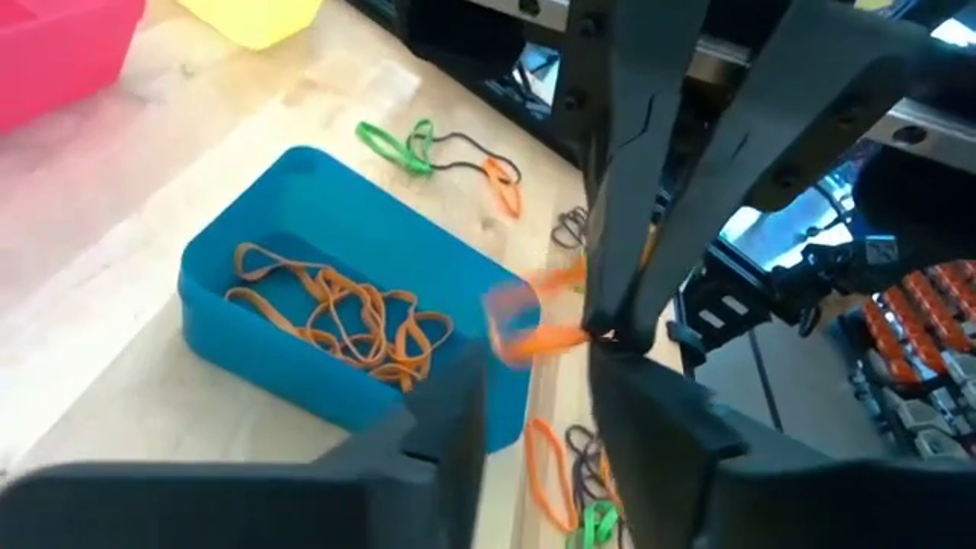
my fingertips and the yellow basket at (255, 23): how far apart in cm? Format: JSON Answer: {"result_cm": 42.6}
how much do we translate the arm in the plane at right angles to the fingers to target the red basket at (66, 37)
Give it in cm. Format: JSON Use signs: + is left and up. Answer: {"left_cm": 23.4, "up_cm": 8.7}
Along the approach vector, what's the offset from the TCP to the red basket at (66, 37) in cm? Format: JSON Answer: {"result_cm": 18.8}
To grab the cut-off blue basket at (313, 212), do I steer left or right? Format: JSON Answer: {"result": "left"}
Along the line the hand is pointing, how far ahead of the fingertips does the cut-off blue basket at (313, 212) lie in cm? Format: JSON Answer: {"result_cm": 21.9}
